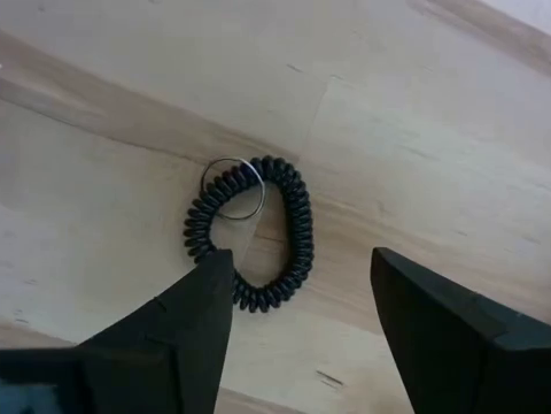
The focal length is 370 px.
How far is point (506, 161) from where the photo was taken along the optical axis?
0.474 feet

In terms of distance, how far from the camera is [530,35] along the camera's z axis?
13.6 centimetres

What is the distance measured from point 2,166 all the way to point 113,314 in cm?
6.9

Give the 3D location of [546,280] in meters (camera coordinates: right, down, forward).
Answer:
(0.113, 0.030, 0.154)

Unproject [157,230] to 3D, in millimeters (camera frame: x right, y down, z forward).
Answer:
(-45, 9, 142)

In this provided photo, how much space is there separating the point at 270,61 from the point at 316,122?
0.027m

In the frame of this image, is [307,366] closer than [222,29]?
No

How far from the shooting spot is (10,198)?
0.137m

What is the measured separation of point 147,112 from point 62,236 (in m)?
0.057

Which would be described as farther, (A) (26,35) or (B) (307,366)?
(B) (307,366)

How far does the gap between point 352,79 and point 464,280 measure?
92mm

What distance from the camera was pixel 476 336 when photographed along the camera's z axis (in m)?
0.063

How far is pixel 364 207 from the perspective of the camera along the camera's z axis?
0.145 meters

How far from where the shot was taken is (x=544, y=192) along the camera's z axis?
0.148 meters

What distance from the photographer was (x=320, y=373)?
15.7 cm

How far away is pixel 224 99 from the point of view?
13.5 centimetres

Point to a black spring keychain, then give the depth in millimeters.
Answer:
(251, 234), 144 millimeters
